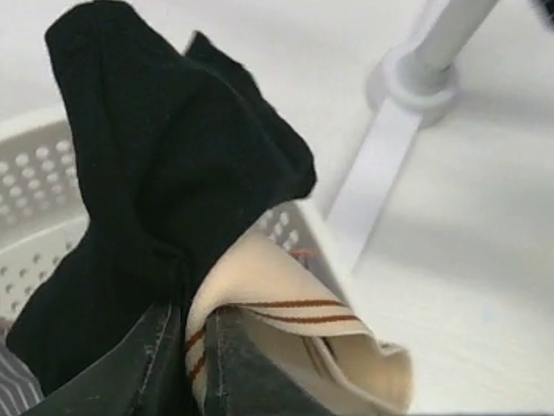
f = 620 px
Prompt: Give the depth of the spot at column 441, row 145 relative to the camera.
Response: Approximately 45.2 centimeters.

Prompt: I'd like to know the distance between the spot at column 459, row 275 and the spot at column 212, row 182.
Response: I get 30.7 centimeters.

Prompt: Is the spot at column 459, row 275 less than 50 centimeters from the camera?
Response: yes

